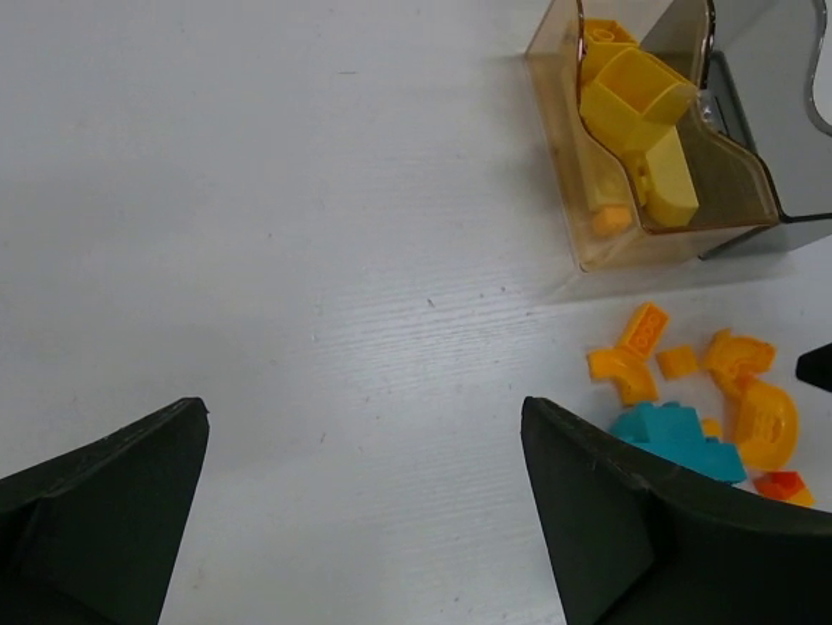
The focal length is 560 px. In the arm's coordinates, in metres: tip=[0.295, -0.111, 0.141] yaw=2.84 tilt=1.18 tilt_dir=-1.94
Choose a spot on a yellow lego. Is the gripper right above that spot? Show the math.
Yellow lego: at (679, 362)
Where the gripper would land: (325, 456)
Gap right in the picture ~ 0.198 m
Gap up in the picture ~ 0.053 m
Picture right, in the arm's axes = (cos(yaw), sin(yaw)) = (cos(2.84), sin(2.84)) = (-0.955, 0.297)
Picture up, in the arm's axes = (-sin(yaw), cos(yaw)) = (-0.297, -0.955)
Move = gap right * picture right + gap up * picture up = 0.198 * (-0.955, 0.297) + 0.053 * (-0.297, -0.955) = (-0.205, 0.008) m
Goal = tip + move = (0.295, -0.111) + (-0.205, 0.008) = (0.090, -0.103) m
Length of the move = sqrt((-0.205)**2 + 0.008**2) = 0.205 m
Lined up (within 0.02 m)? 0.205 >= 0.02, so no
